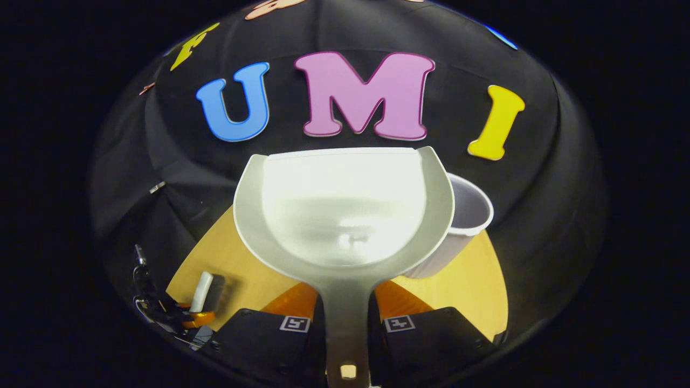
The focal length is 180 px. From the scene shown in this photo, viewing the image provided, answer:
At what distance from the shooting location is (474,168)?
332 mm

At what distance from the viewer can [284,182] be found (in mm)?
187

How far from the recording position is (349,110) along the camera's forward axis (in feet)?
0.922

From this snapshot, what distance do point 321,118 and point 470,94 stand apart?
0.297 m

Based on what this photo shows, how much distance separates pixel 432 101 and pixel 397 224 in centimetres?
25.5

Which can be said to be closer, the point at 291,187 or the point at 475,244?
the point at 291,187

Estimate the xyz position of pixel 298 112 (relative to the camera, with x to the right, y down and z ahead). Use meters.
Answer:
(-0.093, -0.191, 0.294)

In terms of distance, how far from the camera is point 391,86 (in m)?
0.226

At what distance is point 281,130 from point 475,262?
0.600 metres

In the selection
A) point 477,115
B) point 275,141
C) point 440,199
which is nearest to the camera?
point 440,199

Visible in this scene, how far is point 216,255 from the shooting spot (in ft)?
1.415

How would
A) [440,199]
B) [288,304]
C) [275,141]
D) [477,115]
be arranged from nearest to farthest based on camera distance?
1. [288,304]
2. [440,199]
3. [477,115]
4. [275,141]

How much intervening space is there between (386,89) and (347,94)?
70mm

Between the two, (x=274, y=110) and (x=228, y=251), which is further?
(x=228, y=251)

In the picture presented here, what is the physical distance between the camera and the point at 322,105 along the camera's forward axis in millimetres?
278

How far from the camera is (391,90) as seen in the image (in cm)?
23.3

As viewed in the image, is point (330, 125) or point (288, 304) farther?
point (330, 125)

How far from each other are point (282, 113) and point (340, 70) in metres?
0.156

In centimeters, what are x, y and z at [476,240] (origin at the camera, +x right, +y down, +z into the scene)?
(38.9, 14.1, 39.0)

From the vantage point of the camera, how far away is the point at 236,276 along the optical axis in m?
0.380

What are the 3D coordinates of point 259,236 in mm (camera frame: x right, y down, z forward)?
(-81, 41, 142)

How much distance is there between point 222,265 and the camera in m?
0.403

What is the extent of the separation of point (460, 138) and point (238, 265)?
690mm
